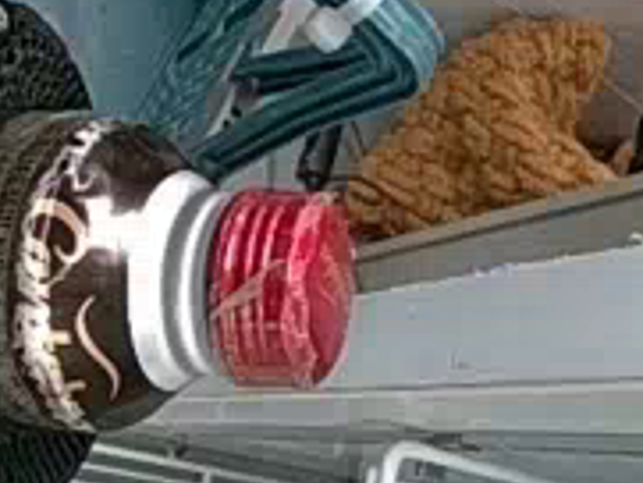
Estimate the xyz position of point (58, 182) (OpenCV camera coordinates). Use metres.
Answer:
(-0.048, -0.011, 0.143)

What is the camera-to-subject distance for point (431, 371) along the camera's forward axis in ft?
0.913

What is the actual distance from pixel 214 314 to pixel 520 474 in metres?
0.297

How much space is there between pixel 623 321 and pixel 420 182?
0.941 m

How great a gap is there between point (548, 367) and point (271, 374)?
11.9cm

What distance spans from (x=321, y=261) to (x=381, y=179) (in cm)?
104.7

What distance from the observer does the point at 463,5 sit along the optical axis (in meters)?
1.180

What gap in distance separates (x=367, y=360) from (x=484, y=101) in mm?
850

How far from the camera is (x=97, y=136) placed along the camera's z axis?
15.2 cm

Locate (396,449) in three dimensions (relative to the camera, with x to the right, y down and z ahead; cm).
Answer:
(3.4, 9.6, 35.2)

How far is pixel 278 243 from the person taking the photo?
0.482 feet

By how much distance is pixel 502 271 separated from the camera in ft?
0.890

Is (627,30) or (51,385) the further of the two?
(627,30)

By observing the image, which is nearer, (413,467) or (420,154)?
(413,467)

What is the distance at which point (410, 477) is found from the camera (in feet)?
1.202

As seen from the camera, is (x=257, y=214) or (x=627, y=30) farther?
(x=627, y=30)

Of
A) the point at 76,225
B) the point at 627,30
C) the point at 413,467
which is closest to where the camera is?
the point at 76,225

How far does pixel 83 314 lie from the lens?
0.469 ft

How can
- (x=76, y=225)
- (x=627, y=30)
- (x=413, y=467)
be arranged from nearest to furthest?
1. (x=76, y=225)
2. (x=413, y=467)
3. (x=627, y=30)

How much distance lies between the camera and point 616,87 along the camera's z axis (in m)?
1.266

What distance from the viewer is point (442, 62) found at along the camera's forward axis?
1261mm

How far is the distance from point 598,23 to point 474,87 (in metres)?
0.225

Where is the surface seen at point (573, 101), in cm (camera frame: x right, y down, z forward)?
(38.5, -21.4, 116.9)
